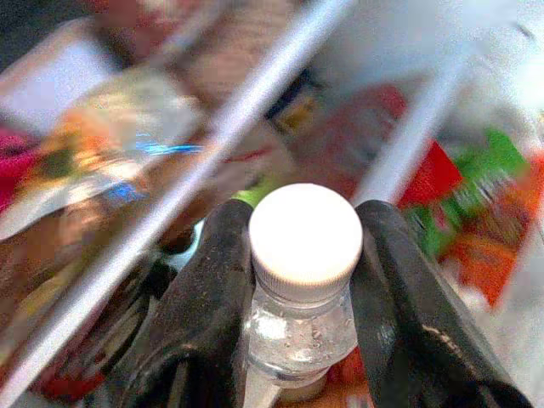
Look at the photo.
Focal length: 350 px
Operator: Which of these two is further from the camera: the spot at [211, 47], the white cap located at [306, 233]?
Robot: the spot at [211, 47]
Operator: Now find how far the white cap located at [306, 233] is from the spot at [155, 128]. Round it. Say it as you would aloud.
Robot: twelve centimetres
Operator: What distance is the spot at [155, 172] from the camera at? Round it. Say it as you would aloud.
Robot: seventeen centimetres
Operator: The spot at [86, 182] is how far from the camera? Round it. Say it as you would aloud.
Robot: sixteen centimetres
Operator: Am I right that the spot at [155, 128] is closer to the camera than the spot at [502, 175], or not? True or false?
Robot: true
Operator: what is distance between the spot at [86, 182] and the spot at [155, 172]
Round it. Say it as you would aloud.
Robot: three centimetres
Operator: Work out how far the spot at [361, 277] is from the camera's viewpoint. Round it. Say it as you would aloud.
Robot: eight centimetres
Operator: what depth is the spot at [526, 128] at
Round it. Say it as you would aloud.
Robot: forty-four centimetres
